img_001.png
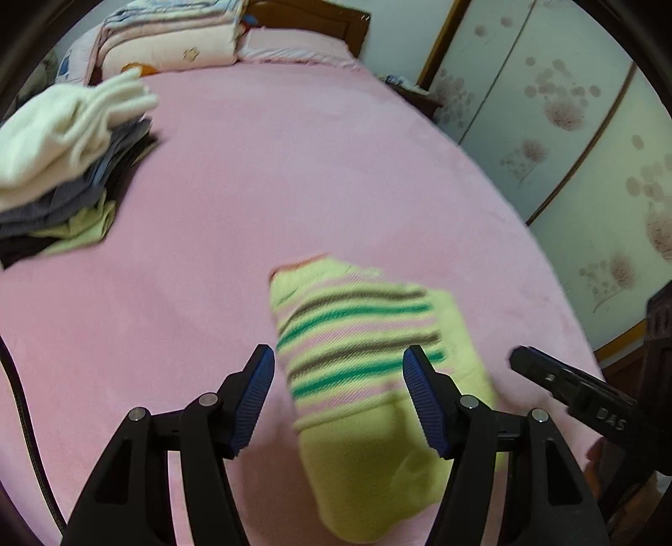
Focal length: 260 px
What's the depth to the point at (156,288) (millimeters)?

195 millimetres

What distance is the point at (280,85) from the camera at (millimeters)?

614 millimetres

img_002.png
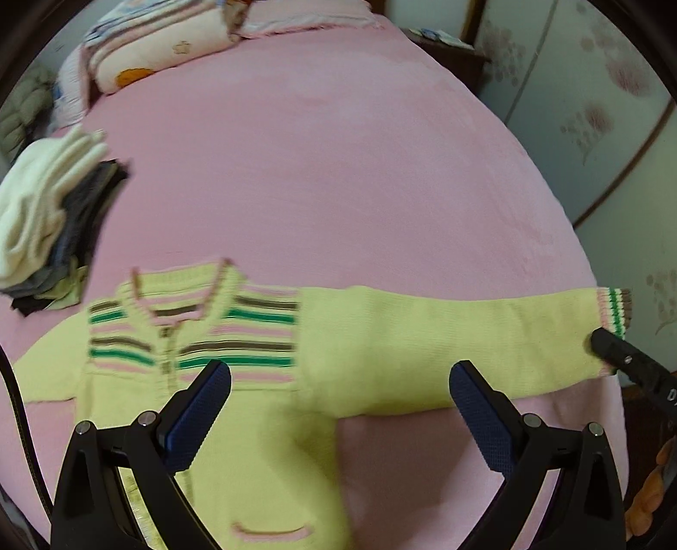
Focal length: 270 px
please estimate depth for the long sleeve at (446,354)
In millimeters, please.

222 millimetres

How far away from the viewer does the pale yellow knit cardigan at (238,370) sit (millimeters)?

217 millimetres

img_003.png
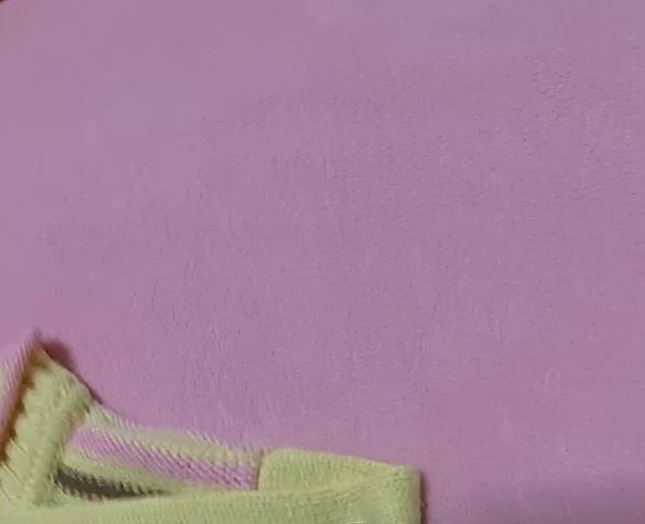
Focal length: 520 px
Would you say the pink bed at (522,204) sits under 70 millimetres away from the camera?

nope

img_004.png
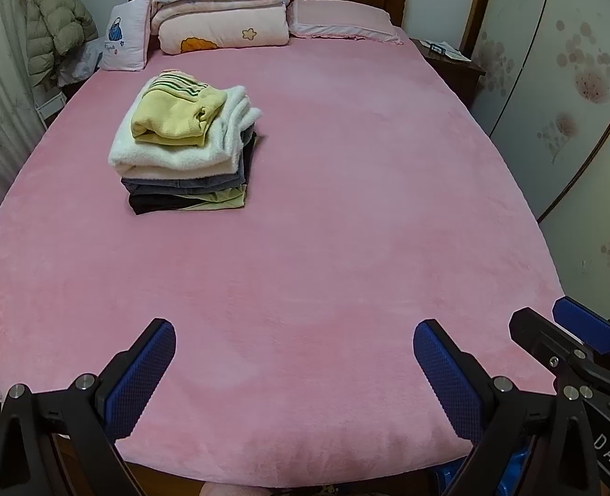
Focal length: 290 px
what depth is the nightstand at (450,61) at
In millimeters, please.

1318 millimetres

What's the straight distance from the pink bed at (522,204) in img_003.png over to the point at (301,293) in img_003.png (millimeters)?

75 millimetres

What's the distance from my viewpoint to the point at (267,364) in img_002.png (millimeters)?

220 millimetres

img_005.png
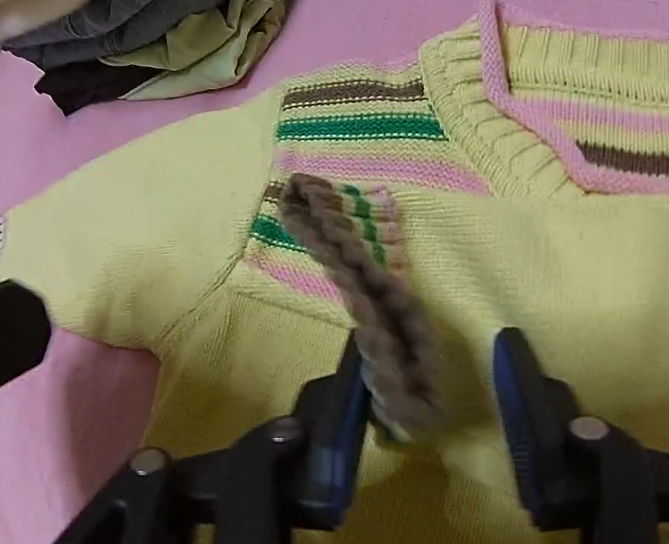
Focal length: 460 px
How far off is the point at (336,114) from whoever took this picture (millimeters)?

173 millimetres

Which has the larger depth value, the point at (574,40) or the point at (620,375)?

the point at (574,40)

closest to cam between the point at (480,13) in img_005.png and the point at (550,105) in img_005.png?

the point at (550,105) in img_005.png

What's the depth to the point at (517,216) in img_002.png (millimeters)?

312 millimetres

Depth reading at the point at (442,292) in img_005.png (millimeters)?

134 millimetres

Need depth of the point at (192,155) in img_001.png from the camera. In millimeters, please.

319 millimetres

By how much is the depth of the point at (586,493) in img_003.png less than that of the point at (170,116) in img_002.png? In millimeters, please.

339 millimetres

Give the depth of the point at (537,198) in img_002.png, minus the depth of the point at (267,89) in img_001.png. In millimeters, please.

-232 millimetres

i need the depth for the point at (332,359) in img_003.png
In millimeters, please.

137 millimetres

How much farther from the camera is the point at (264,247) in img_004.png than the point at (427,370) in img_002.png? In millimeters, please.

307 millimetres

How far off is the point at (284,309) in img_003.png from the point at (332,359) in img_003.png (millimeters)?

24 millimetres

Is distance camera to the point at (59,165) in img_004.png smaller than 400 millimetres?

nope

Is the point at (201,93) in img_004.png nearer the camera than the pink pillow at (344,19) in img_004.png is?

yep

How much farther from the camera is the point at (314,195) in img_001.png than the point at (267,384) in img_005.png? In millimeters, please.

168 millimetres

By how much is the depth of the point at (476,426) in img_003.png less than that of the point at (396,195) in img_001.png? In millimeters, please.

259 millimetres

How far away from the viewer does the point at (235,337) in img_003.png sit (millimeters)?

150 millimetres

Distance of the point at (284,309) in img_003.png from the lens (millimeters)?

152 millimetres

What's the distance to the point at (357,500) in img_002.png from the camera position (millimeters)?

165 millimetres

